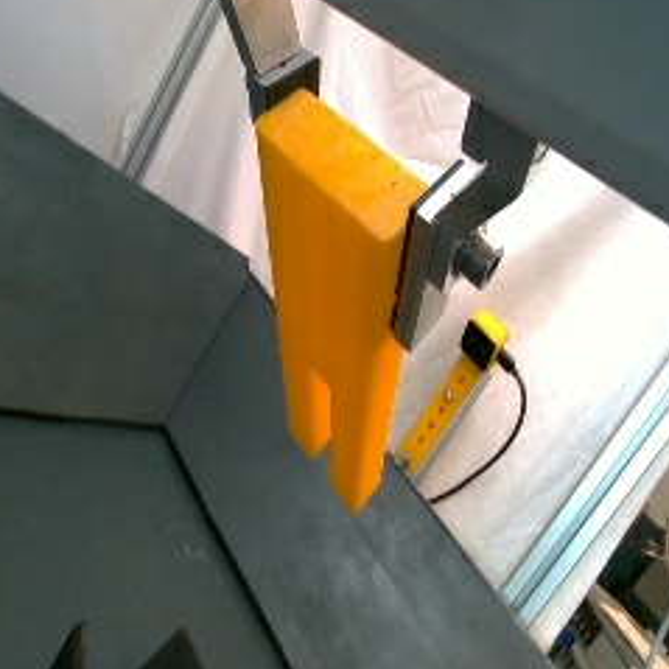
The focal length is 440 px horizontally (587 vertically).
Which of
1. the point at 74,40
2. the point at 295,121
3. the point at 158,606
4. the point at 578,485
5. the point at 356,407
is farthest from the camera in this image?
the point at 74,40

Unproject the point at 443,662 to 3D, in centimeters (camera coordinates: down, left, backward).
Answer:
(23.5, -10.4, -41.6)

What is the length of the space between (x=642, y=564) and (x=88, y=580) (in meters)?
3.707

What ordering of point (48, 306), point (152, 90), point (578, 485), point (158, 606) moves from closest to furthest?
point (158, 606) < point (48, 306) < point (578, 485) < point (152, 90)

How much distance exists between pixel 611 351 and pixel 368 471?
46.3 cm

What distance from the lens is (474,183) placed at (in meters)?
0.099

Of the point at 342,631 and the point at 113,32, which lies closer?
the point at 342,631

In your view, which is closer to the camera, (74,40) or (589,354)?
(589,354)

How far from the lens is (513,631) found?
44.0 cm

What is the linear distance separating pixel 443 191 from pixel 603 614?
4.322 ft

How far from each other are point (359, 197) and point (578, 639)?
4.359ft

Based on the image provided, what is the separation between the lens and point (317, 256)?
13.0cm

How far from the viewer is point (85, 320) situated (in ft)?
1.409

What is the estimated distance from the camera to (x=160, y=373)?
0.510m

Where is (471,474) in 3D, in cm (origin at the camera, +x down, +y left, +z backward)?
(13.8, -18.0, -58.1)

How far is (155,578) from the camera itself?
1.211ft

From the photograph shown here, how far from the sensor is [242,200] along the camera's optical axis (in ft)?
2.615

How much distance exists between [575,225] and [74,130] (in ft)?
3.080

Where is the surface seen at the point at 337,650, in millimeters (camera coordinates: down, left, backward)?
(224, -3, -409)

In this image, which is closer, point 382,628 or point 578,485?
point 382,628

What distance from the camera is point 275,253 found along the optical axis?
14.9cm

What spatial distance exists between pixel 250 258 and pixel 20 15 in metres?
0.533

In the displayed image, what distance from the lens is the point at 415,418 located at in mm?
617
